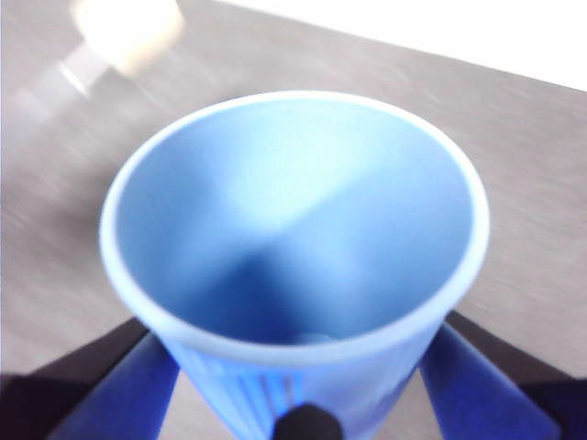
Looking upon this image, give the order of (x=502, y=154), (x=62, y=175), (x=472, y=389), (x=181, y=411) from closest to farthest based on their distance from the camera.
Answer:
(x=472, y=389) → (x=181, y=411) → (x=62, y=175) → (x=502, y=154)

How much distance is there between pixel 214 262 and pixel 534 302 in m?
0.382

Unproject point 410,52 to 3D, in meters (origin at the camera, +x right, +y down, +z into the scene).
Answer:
(0.176, -0.267, 0.667)

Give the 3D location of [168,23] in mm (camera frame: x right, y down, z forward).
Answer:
(-211, -312, 662)

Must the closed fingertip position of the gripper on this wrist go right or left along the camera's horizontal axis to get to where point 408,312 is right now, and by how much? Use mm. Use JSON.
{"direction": "right", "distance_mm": 29}

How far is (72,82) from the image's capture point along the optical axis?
0.554 meters

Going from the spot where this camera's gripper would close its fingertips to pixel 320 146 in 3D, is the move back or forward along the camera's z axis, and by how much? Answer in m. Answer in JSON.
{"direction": "back", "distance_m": 0.018}

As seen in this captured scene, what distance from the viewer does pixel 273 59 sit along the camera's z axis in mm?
629

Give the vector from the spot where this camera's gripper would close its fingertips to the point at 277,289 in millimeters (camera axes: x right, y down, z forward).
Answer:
(-8, -1, 12)

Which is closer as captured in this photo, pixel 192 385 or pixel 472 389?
pixel 472 389

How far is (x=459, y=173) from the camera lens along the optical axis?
84 millimetres

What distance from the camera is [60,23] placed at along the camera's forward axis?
63.8 centimetres

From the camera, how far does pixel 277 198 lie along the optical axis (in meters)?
0.126

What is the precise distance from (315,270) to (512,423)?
7.4cm

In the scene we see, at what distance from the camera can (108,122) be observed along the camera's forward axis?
0.512 m

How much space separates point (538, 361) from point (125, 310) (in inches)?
13.90

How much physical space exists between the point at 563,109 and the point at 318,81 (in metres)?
0.358

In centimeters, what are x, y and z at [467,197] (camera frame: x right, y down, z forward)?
(3.2, -0.4, 8.0)

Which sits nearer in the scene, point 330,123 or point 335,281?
point 330,123

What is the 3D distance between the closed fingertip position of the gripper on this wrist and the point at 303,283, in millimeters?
12

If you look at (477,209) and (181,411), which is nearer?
(477,209)

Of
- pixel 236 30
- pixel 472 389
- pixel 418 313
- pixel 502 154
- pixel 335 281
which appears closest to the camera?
pixel 418 313

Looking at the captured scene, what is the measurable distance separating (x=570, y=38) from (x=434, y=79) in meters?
0.188

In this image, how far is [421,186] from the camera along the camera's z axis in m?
0.100

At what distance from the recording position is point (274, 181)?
0.122 metres

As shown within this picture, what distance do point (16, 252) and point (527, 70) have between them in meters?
0.709

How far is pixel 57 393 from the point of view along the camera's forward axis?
0.068m
